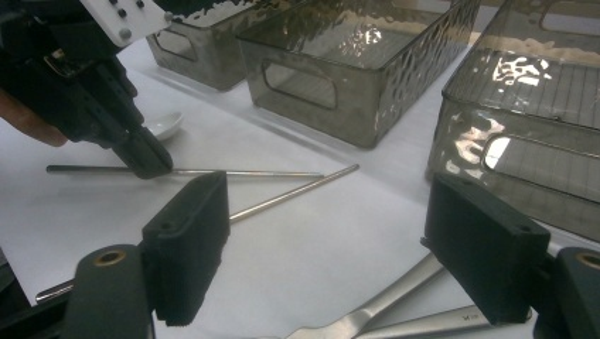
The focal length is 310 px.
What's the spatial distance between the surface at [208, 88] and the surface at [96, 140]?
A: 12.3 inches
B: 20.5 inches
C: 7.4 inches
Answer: C
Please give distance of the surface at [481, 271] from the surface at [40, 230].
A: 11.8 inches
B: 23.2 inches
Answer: A
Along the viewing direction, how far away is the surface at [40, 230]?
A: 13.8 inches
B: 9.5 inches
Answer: B
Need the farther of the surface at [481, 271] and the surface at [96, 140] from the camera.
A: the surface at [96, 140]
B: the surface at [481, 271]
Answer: A
